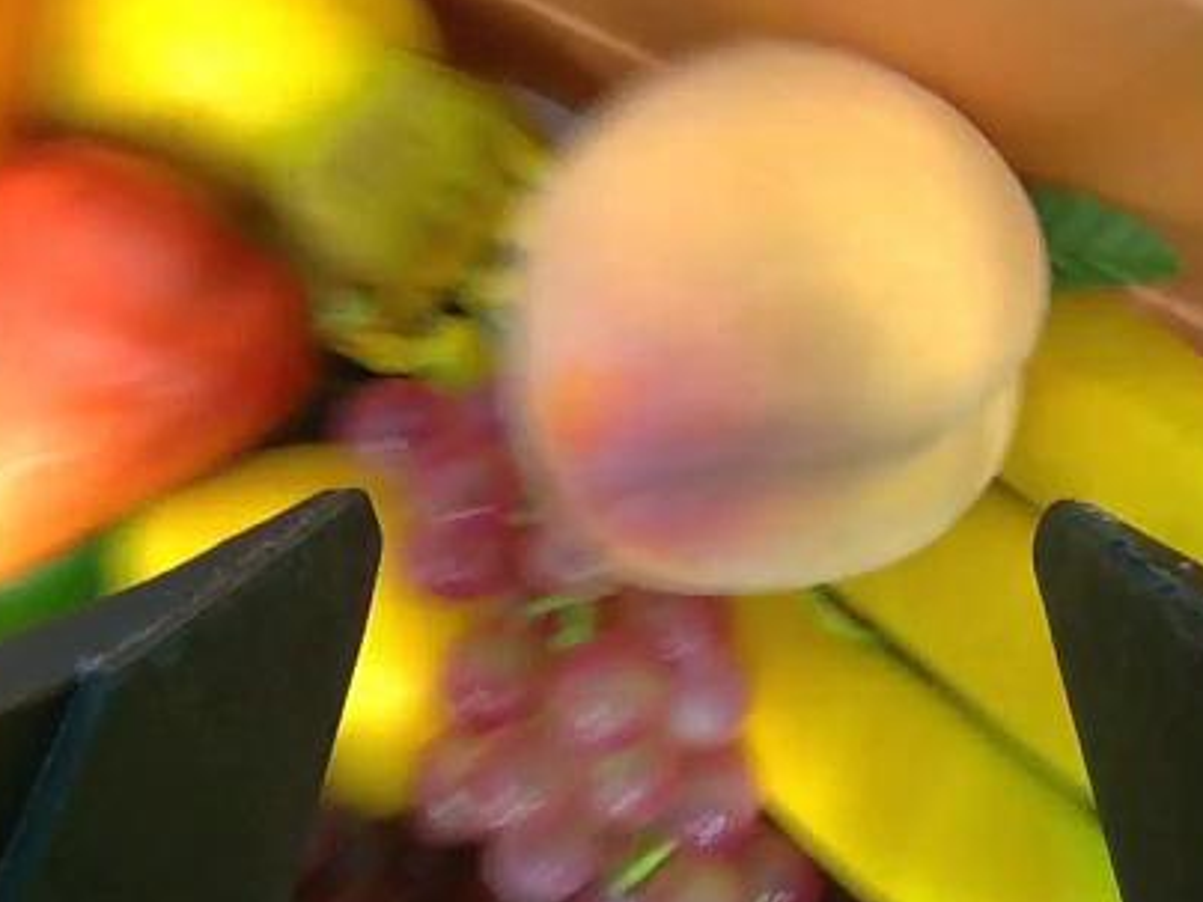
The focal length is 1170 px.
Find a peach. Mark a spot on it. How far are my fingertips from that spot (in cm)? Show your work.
Where the fingertips would meet: pixel (707, 519), depth ≈ 14.9 cm
Peach: pixel (763, 314), depth ≈ 14.1 cm
Ahead = object depth - fingertip depth = 14.1 - 14.9 = -0.8 cm
Right of the fingertips ≈ 0.7 cm
Down from the fingertips ≈ -2.6 cm
Total distance = sqrt(ahead^2 + right^2 + down^2) = sqrt((-0.8)^2 + 0.7^2 + (-2.6)^2) = 2.8 cm
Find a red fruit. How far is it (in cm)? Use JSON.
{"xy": [64, 343], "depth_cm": 17.5}
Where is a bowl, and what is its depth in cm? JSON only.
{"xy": [1106, 90], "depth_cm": 14.5}
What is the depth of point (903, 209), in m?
0.144
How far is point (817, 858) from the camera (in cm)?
20.1
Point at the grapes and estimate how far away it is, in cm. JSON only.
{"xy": [570, 790], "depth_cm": 18.8}
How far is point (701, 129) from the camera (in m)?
0.148
